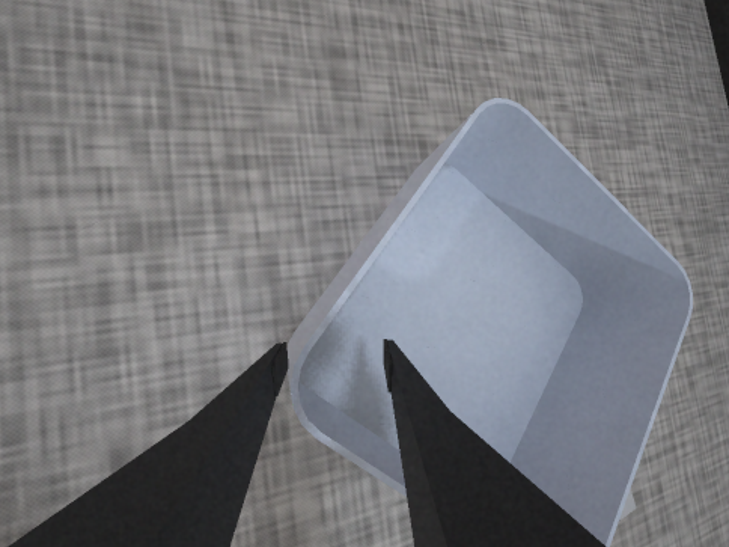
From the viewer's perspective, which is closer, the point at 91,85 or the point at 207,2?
the point at 91,85

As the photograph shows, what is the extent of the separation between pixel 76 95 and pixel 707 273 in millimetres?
624

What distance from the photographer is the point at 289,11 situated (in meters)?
0.242

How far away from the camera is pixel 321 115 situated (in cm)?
24.0

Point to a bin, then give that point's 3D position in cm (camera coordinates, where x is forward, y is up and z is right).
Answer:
(502, 318), at (26.3, -4.1, 12.2)

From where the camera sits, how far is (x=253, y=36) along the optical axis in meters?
0.232

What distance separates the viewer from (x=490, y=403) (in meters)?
0.251

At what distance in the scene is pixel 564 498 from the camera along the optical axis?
0.203 m

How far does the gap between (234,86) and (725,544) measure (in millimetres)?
645

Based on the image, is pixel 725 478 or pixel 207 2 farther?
pixel 725 478

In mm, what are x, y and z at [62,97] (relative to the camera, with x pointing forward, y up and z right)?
(193, 112, -193)

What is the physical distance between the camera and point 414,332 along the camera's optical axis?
23.9 centimetres

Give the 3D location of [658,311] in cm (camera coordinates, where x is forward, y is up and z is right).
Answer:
(22.9, -3.0, 22.8)

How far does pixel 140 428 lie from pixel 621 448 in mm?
307

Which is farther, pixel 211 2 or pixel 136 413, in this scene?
pixel 211 2

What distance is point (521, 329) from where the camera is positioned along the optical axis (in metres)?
0.267

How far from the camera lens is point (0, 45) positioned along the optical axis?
0.187 m

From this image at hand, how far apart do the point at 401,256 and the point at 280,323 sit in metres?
0.106
